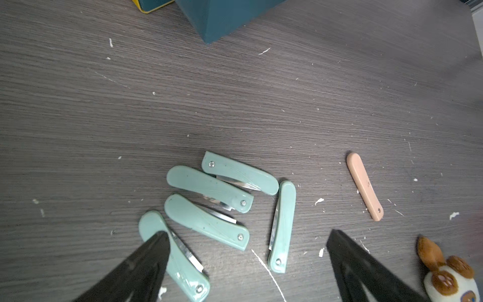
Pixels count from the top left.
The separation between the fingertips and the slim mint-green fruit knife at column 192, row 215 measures 9.7 cm.
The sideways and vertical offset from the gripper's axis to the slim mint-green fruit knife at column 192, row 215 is 5.5 cm left and 5.0 cm down.
